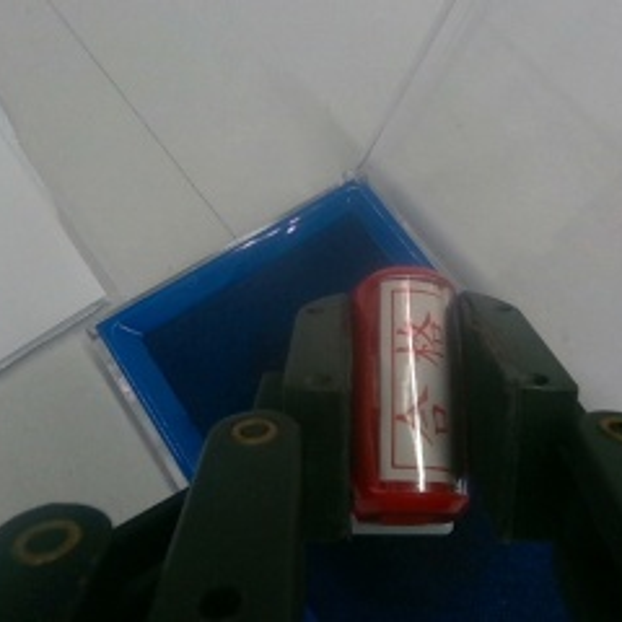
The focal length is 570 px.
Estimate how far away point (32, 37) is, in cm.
19.3
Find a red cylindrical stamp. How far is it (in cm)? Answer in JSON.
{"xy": [410, 485], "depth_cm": 8.6}
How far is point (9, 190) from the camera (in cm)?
16.7
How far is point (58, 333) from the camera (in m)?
0.152
